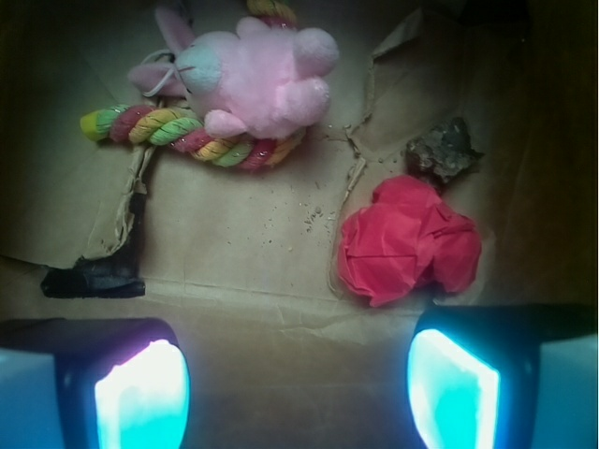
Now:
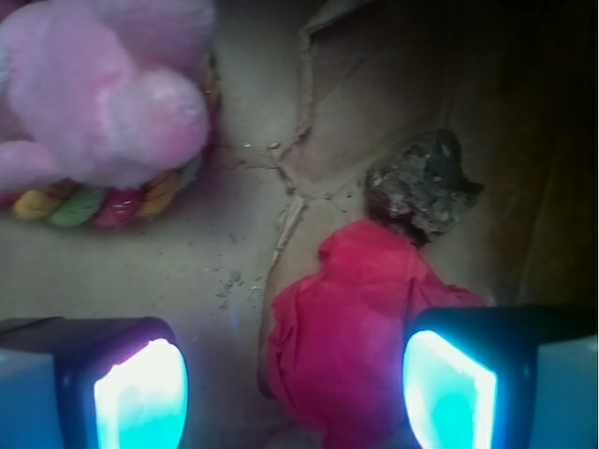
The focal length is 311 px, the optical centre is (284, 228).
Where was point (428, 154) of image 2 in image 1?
[445, 131]
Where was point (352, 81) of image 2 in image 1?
[399, 87]
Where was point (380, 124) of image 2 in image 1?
[417, 114]
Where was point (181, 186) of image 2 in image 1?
[293, 146]
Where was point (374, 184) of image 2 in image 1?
[410, 149]
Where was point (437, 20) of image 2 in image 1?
[456, 47]
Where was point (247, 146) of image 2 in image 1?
[330, 126]
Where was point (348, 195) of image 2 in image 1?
[394, 161]
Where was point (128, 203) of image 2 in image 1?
[265, 152]
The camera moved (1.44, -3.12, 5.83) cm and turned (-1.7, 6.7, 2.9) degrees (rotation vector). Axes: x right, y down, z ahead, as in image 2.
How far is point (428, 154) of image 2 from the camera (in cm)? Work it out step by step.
In image 1: (445, 131)
Lens distortion: small
Corrected for the turn = (445, 131) rotated by (1.7, -6.7, -2.9) degrees = (398, 119)
Disparity in y = 119 - 154 = -35 px
Pixels from centre = 119 - 228 = -109 px
Depth = (focal length * move down - pixels from centre * move ahead) / disparity = (311 * (-3.12) - (-109) * 5.83) / (-35) = (-970.32 - (-635.47)) / (-35) = -334.85 / (-35) = 9.6 cm
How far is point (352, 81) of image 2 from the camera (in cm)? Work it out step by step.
In image 1: (399, 87)
Lens distortion: small
Corrected for the turn = (399, 87) rotated by (1.7, -6.7, -2.9) degrees = (353, 76)
Disparity in y = 76 - 81 = -5 px, too small to triangulate
Depth ~ 9.9 cm
